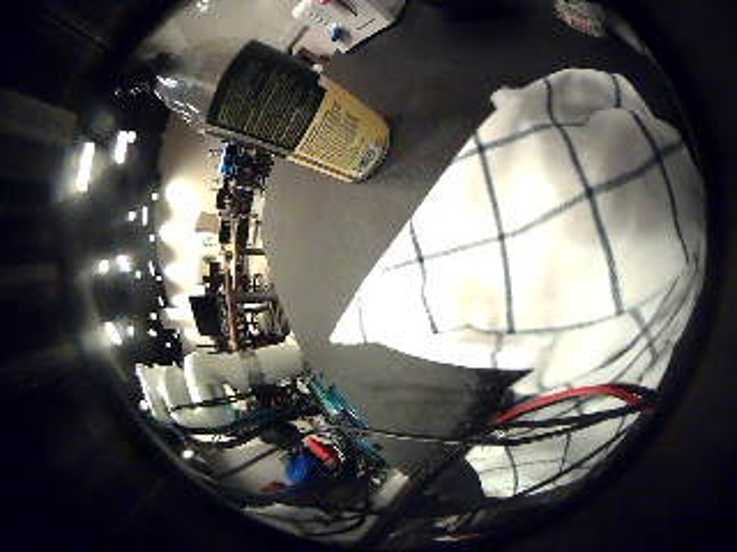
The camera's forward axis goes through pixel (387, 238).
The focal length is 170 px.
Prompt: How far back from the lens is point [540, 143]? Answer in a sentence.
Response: From the viewpoint of this photo, point [540, 143] is 0.070 m away.

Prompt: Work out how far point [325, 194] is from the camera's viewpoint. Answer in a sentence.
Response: From where the picture was taken, point [325, 194] is about 0.229 m away.

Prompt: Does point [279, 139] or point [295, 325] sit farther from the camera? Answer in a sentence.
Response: Comparing how far point [279, 139] and point [295, 325] are from the camera, the farther is point [295, 325].

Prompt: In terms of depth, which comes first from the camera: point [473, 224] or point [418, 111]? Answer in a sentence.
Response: Of the two, point [473, 224] and point [418, 111], the one nearest the camera is point [473, 224].

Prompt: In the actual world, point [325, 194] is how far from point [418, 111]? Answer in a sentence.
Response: A straight line from point [325, 194] to point [418, 111] would be 0.159 m long.

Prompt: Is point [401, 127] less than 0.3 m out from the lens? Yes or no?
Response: yes

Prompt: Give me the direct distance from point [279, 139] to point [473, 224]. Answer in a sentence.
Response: The real-world distance between point [279, 139] and point [473, 224] is approximately 0.140 m.

